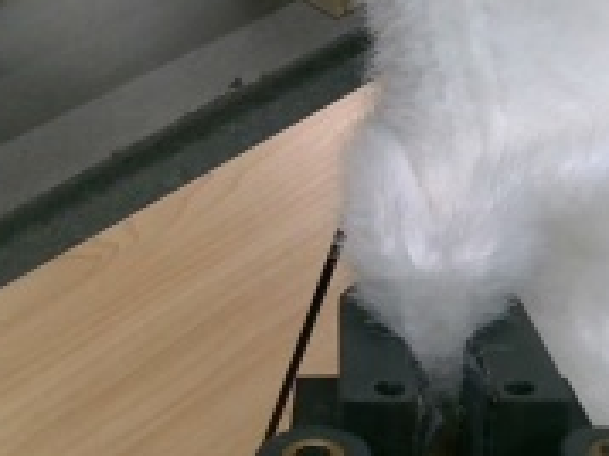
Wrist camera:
pixel (556, 39) range from camera ... 3.6 inches
pixel (25, 35) distance to camera ... 71.6 inches
pixel (311, 144) to pixel (171, 410) depth separation ... 5.1 inches
camera-to-pixel (539, 284) distance ... 3.7 inches
